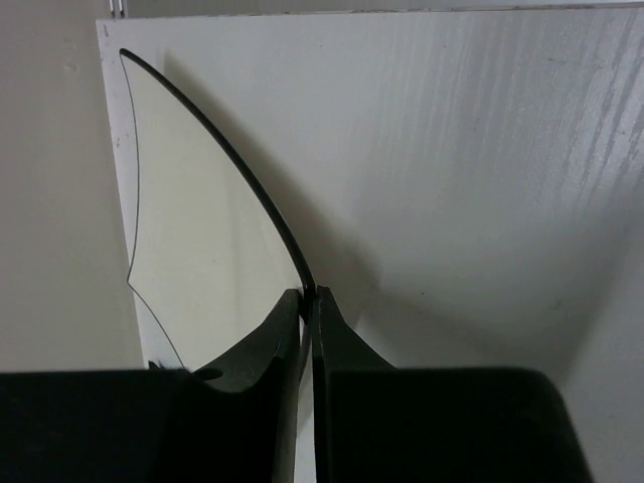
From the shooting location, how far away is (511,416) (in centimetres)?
3.1

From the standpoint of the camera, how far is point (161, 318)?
43.4 centimetres

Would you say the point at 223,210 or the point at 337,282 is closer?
the point at 337,282

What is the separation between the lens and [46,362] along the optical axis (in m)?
0.48

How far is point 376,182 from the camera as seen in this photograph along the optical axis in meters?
0.14

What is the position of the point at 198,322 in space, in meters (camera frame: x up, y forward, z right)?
(-0.066, 0.335, -0.106)

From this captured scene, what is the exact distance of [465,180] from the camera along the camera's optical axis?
0.12 m

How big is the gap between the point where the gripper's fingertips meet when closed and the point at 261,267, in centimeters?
8.2

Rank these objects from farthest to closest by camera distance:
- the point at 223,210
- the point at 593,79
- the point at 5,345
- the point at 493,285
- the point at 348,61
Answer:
the point at 5,345, the point at 223,210, the point at 348,61, the point at 493,285, the point at 593,79

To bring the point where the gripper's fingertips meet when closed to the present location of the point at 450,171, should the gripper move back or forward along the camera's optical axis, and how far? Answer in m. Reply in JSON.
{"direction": "back", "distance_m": 0.029}

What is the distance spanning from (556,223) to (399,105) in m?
0.06

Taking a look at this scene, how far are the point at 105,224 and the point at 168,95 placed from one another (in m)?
0.25

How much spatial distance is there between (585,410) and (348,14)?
142mm

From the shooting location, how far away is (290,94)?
17.3 cm

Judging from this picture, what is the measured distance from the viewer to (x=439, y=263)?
0.426ft

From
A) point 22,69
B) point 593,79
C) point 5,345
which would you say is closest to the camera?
point 593,79

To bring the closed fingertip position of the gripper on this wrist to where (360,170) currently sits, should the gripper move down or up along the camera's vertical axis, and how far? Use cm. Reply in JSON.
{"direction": "up", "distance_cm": 4.7}

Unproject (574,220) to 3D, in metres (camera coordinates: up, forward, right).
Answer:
(0.006, 0.096, 0.061)

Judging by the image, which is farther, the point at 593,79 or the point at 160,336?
the point at 160,336

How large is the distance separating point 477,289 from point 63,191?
0.45 meters

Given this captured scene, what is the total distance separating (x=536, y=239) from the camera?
104 millimetres

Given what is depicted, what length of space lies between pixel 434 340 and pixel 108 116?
1.417ft

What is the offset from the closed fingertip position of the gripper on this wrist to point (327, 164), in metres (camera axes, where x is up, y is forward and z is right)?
(0.052, 0.015, 0.007)

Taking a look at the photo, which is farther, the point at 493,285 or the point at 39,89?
the point at 39,89

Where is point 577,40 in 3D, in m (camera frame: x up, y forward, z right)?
(0.046, 0.088, 0.057)

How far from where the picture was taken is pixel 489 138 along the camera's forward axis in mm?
108

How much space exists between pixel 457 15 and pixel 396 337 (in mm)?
109
